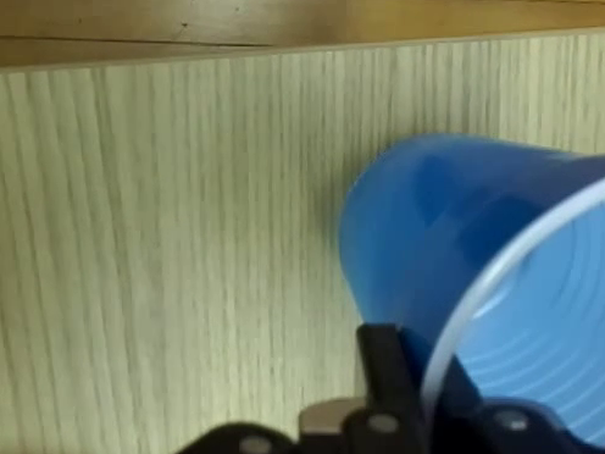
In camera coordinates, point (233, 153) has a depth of 10.4 inches.
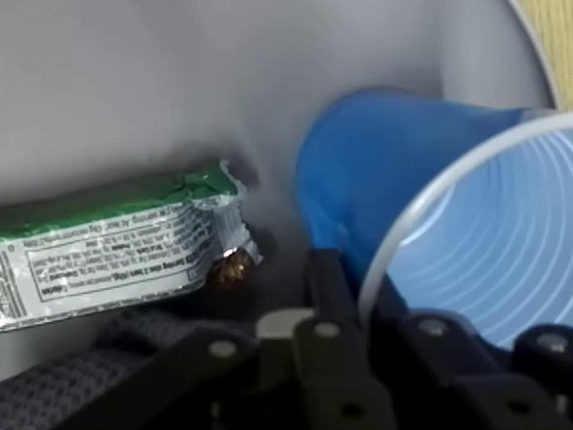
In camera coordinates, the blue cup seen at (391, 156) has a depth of 6.9 inches.
